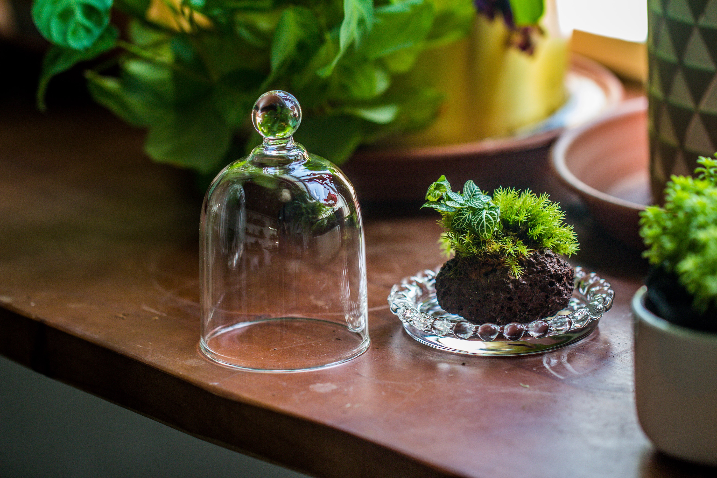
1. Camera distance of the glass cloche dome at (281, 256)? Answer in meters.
0.597 meters
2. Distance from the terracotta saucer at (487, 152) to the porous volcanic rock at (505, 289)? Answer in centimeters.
20.9 centimeters
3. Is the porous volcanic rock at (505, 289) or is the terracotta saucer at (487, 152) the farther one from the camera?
The terracotta saucer
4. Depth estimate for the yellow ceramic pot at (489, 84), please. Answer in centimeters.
78.7 centimeters
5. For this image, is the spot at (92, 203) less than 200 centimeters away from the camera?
Yes
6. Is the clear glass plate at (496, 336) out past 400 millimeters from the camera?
Yes
